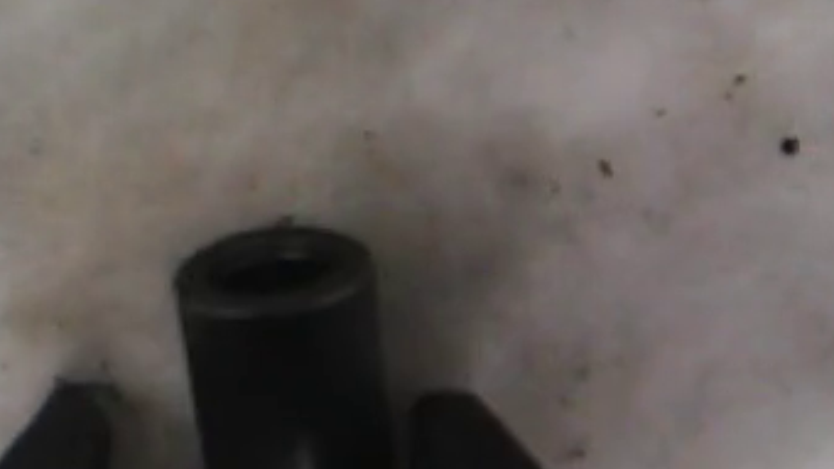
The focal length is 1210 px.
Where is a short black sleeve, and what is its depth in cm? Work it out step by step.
Pixel: (293, 443)
Opposite edges: (203, 445), (393, 423)
Span in the image = sqrt((393 - 203)**2 + (445 - 423)**2) = 191 px
Real span ~ 1.7 cm
Distance from the camera = focal length * real span / span in the image = 1210 * 1.7 / 191 = 10.8 cm
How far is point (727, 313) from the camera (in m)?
0.119
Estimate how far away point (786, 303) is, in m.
0.119
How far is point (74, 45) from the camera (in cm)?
10.6
